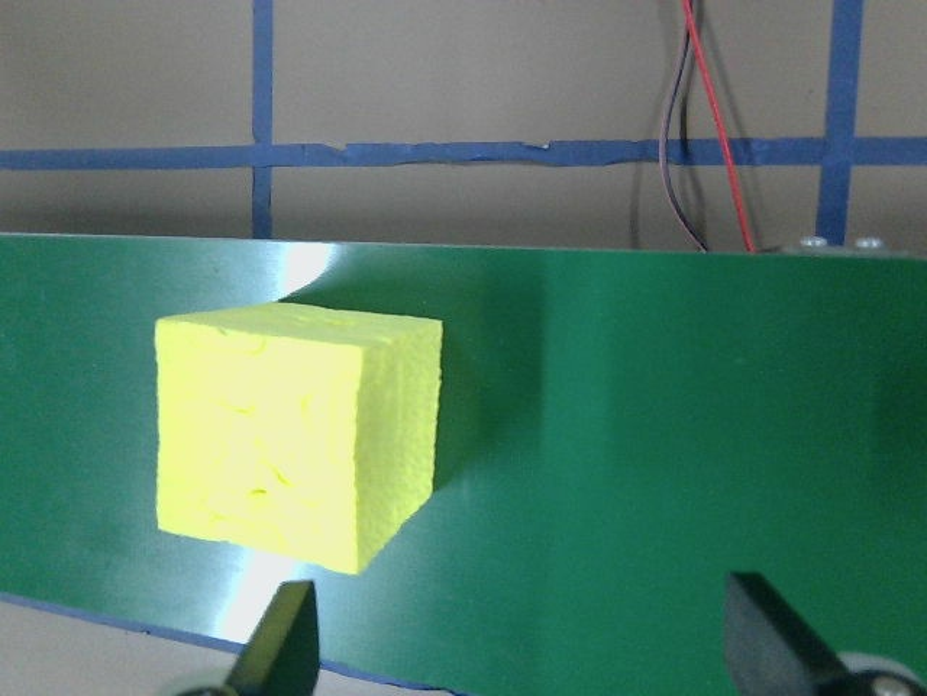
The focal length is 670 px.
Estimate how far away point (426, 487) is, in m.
0.217
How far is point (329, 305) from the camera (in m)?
0.226
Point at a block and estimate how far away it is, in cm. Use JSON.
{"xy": [297, 409], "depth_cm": 17.0}
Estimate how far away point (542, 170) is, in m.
0.272
